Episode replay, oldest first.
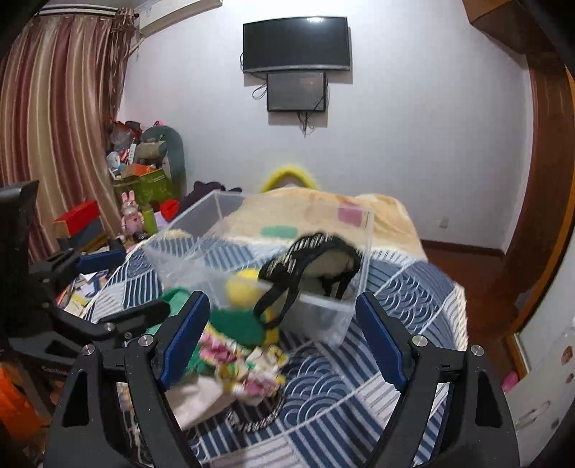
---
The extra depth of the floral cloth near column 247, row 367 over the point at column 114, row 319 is 0.04 meters.
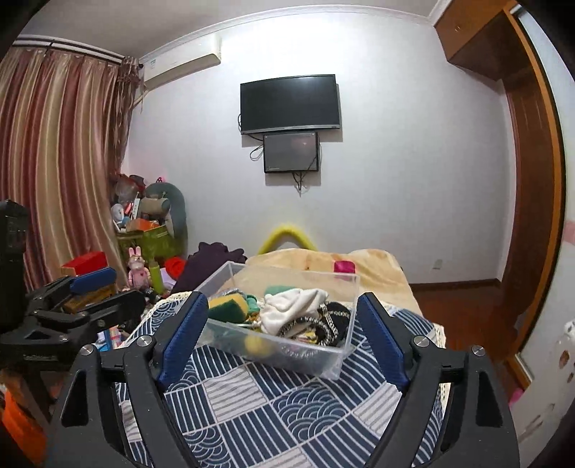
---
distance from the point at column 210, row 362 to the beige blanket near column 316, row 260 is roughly 0.65 meters
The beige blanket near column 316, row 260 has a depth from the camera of 0.87 meters.
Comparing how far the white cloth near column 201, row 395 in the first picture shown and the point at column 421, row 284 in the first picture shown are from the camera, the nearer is the white cloth near column 201, row 395 in the first picture shown.
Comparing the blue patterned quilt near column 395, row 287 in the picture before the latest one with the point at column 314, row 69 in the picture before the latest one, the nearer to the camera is the blue patterned quilt near column 395, row 287 in the picture before the latest one.
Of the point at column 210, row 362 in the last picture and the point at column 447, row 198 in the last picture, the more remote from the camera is the point at column 447, row 198 in the last picture.
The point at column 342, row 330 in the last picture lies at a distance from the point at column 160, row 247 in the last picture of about 1.67 meters.
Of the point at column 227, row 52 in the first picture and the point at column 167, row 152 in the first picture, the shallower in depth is the point at column 227, row 52 in the first picture.
